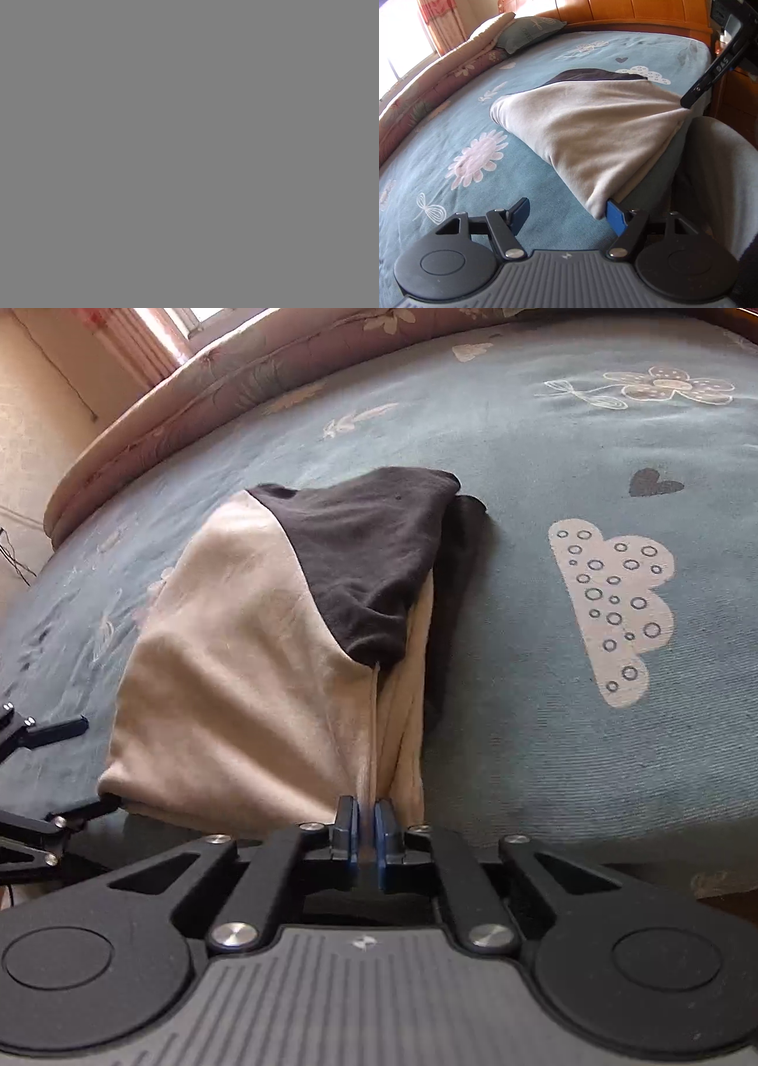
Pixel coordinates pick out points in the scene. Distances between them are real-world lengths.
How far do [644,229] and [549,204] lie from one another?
135 mm

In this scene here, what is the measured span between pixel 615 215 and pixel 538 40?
3.640 feet

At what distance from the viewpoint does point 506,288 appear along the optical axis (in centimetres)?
4.4

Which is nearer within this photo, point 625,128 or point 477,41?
point 625,128

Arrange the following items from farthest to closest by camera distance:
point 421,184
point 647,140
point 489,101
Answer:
point 489,101 → point 421,184 → point 647,140

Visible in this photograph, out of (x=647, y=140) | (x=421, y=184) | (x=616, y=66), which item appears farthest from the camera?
(x=616, y=66)

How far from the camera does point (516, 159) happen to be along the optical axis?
267 millimetres

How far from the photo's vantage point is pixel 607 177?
14.6 cm

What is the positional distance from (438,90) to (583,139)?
3.147ft

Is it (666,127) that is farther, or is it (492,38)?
(492,38)

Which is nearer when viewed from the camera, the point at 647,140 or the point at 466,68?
the point at 647,140

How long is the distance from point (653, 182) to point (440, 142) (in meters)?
0.517

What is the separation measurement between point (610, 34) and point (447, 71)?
2.914 ft

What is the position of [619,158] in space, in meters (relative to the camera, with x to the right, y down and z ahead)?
(0.048, -0.002, 0.158)

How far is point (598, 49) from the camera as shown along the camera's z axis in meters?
0.536

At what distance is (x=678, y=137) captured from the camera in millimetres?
201

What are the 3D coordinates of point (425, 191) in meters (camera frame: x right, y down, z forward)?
(-0.301, 0.068, 0.281)

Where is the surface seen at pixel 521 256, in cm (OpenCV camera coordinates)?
(-1.8, 3.8, 6.0)

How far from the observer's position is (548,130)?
19.7 centimetres

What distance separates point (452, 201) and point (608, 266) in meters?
0.277

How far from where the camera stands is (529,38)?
2.694 ft

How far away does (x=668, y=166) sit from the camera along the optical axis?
7.19 inches

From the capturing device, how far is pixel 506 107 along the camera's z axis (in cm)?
26.4
